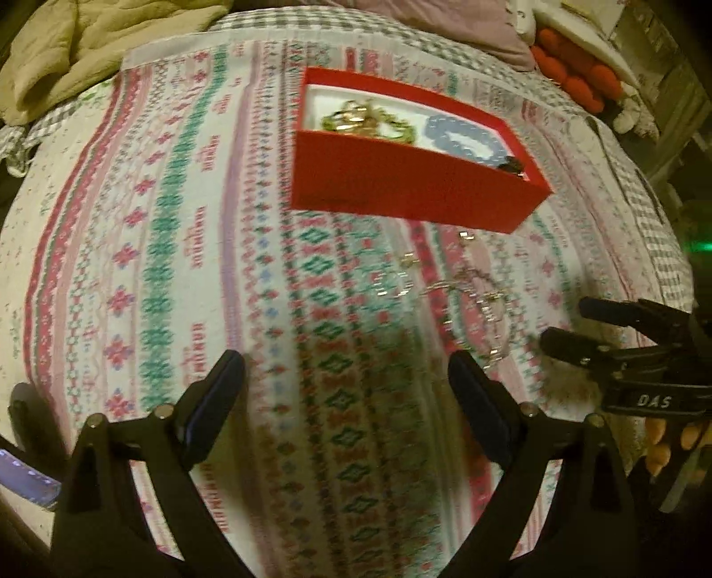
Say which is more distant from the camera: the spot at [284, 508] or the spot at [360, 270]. The spot at [360, 270]
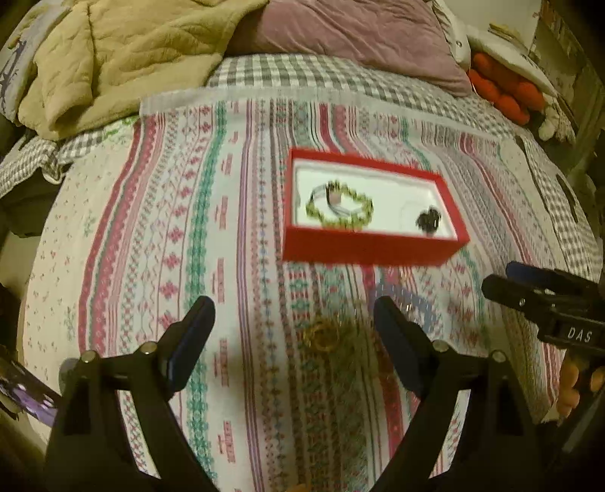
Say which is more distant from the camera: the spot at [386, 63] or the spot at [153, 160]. The spot at [386, 63]
